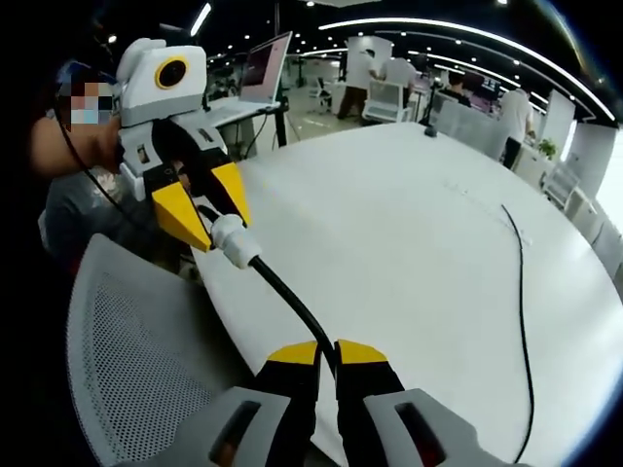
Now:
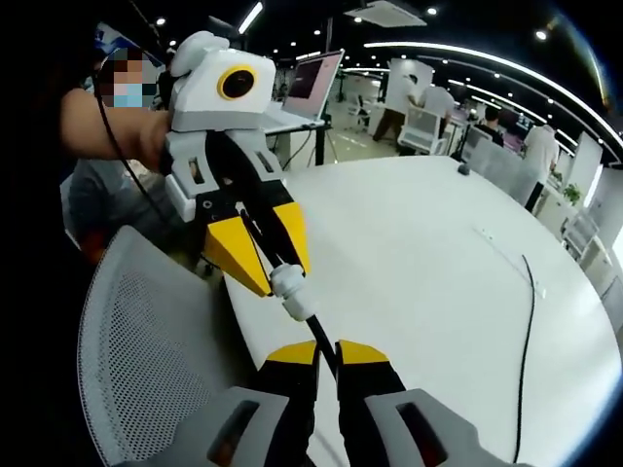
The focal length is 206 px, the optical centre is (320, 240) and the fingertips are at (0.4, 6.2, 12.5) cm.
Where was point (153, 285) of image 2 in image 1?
[132, 287]
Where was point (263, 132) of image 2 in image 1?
[206, 112]
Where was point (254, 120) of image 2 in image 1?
[193, 102]
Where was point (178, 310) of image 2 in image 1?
[160, 310]
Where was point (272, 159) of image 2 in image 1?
[213, 132]
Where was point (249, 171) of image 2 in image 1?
[191, 145]
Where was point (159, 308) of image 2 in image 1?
[139, 309]
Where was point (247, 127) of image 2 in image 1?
[188, 110]
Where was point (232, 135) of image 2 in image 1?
[175, 120]
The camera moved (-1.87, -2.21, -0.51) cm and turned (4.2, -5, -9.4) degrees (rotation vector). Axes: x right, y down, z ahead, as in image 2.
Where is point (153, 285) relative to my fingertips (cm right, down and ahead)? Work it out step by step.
In image 1: (132, 287)
Lens distortion: too large to triangulate
Depth: about 18.7 cm
Right of the camera: about -20.5 cm
Down from the camera: about 5.5 cm
Offset = (right, down, depth) - fingertips = (-20.5, 5.5, 18.7) - (0.4, 6.2, 12.5) = (-20.9, -0.7, 6.2) cm
Between the fingers? no
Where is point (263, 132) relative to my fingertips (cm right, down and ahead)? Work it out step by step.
In image 1: (206, 112)
Lens distortion: too large to triangulate
Depth: about 16.9 cm
Right of the camera: about -5.3 cm
Down from the camera: about -10.2 cm
Offset = (right, down, depth) - fingertips = (-5.3, -10.2, 16.9) - (0.4, 6.2, 12.5) = (-5.7, -16.4, 4.4) cm
Between the fingers? no
